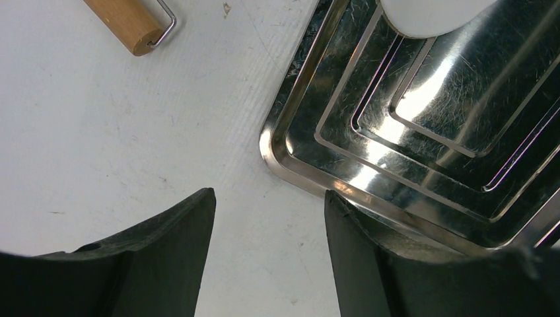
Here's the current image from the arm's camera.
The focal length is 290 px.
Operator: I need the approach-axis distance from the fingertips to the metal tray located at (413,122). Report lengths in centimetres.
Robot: 8.9 centimetres
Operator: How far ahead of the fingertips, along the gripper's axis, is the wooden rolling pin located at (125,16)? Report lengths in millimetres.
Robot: 127 millimetres
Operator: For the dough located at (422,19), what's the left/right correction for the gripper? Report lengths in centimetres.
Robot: right by 10.6 centimetres
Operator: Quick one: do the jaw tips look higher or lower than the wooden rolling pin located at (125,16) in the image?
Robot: lower
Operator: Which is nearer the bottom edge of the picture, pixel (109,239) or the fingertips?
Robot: pixel (109,239)
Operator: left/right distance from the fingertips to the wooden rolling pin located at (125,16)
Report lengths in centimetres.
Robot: left by 10.7 centimetres
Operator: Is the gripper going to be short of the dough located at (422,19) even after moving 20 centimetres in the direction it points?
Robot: no
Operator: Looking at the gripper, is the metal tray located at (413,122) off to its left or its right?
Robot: right
